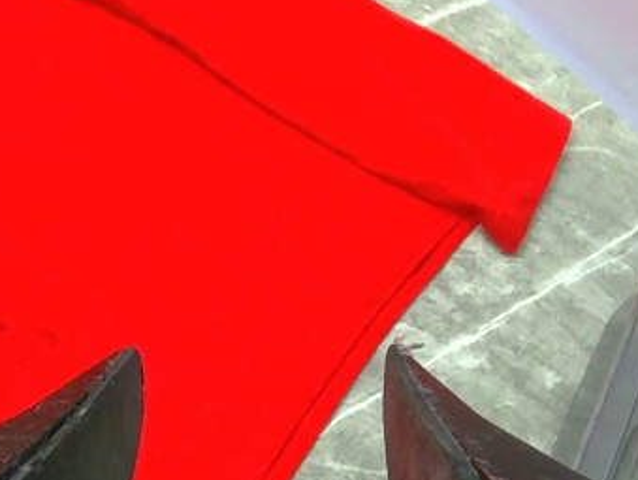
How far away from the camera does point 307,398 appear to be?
322 millimetres

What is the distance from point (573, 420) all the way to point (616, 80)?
0.566 feet

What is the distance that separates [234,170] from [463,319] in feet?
0.42

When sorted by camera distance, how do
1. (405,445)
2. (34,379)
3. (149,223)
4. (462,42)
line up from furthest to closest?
(462,42)
(149,223)
(34,379)
(405,445)

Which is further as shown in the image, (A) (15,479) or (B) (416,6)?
(B) (416,6)

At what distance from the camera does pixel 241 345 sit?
32.5 centimetres

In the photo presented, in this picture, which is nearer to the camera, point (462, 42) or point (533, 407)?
point (533, 407)

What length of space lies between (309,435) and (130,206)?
131 mm

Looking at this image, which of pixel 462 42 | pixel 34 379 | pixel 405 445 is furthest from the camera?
pixel 462 42

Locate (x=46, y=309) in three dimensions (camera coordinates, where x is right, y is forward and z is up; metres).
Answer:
(-0.119, 0.316, -0.030)

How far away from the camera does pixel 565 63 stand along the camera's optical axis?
394 mm

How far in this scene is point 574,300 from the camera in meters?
0.36

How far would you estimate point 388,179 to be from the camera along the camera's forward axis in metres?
0.36

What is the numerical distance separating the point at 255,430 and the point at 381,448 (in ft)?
0.18

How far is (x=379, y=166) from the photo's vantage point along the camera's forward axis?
1.165 feet

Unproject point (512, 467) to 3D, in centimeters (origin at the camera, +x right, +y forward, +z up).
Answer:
(2.3, 8.8, -2.7)

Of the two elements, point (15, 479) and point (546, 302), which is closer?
point (15, 479)

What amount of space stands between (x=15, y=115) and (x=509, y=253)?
0.24 meters

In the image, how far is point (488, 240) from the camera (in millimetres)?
359

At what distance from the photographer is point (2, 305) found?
0.31 m

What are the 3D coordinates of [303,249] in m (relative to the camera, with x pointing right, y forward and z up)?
(-0.007, 0.342, -0.005)

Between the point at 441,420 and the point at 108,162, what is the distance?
27.0 cm

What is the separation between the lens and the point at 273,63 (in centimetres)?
36.1
